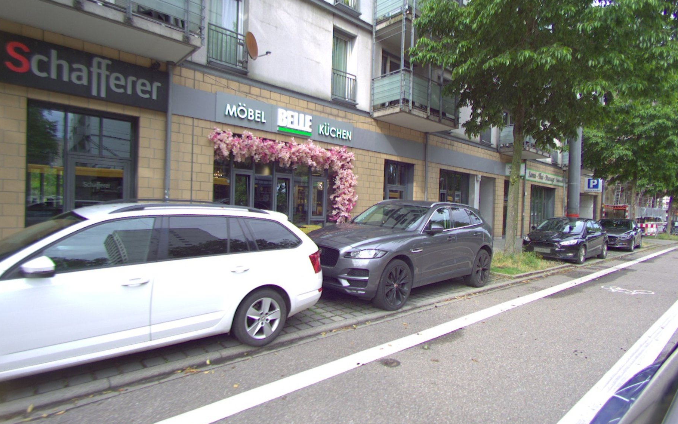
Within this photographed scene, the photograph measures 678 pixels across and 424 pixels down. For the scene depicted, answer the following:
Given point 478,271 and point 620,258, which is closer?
point 478,271

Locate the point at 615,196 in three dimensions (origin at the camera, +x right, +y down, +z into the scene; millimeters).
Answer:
(24290, -1356, 33540)

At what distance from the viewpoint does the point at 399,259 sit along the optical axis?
18.5ft

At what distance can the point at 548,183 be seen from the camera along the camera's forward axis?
75.0 feet

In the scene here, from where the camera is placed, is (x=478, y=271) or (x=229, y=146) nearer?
(x=478, y=271)

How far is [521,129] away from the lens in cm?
1074

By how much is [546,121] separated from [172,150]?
10866mm

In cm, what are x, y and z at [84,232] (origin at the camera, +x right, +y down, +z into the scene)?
(-214, 16, 305)

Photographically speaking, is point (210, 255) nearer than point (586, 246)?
Yes

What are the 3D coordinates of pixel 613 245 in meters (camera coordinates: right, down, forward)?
(12.34, 1.43, 17.11)

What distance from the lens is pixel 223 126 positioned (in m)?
8.75

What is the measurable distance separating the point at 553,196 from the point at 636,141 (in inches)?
212

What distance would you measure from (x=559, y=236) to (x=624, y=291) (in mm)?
4658

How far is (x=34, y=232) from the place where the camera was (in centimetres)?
374

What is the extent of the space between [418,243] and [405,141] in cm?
812

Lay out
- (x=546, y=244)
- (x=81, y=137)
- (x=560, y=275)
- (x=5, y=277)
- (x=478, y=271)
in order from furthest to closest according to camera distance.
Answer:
(x=81, y=137) > (x=546, y=244) > (x=560, y=275) > (x=478, y=271) > (x=5, y=277)

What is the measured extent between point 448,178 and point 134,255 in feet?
55.3

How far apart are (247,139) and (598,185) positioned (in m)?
28.2

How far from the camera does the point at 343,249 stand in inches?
215

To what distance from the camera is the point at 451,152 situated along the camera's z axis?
50.8 ft

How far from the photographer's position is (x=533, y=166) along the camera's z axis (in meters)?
21.3

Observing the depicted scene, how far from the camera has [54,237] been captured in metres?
2.88

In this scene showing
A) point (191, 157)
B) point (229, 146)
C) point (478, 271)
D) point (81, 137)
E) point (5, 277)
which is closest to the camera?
point (5, 277)
